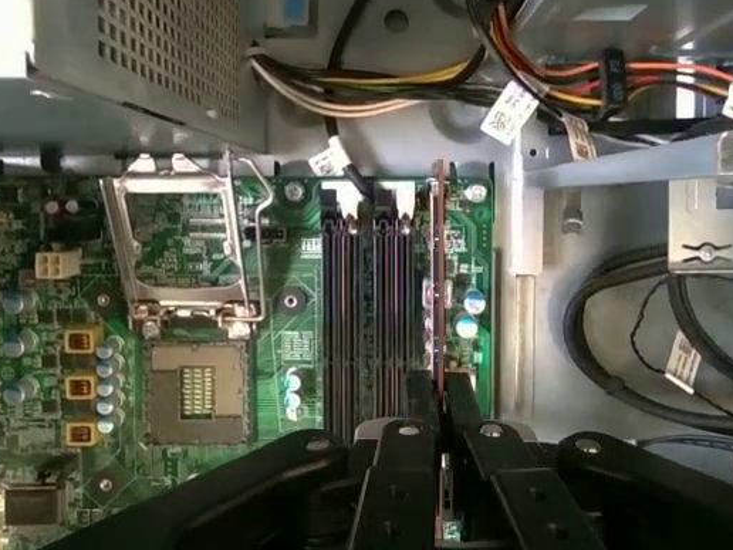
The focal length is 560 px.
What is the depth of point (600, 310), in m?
0.243
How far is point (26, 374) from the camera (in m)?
0.224
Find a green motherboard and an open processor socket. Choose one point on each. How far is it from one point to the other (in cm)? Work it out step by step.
Green motherboard: at (30, 337), depth ≈ 22.2 cm
Open processor socket: at (201, 387), depth ≈ 22.4 cm
Gap in the image plane ≈ 7.1 cm
Depth gap = 22.4 − 22.2 = 0.2 cm
Distance = √(gap in the image plane² + depth gap²) = √(7.1² + 0.2²) = 7.1 cm
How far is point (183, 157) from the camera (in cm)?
19.3
